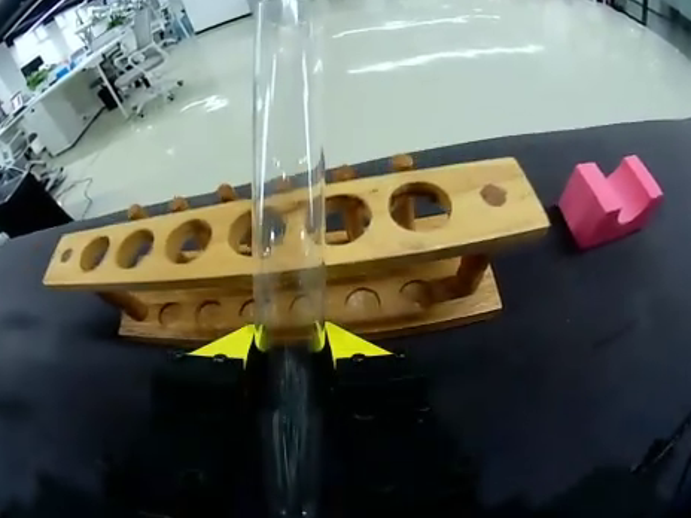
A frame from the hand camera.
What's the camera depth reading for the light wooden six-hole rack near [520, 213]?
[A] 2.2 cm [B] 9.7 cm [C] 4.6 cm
B
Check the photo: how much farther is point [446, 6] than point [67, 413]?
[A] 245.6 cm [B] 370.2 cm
A
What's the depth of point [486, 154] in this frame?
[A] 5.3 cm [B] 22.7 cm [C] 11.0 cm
B
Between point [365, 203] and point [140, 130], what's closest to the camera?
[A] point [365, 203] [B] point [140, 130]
A
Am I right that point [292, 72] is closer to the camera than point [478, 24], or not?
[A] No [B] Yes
B
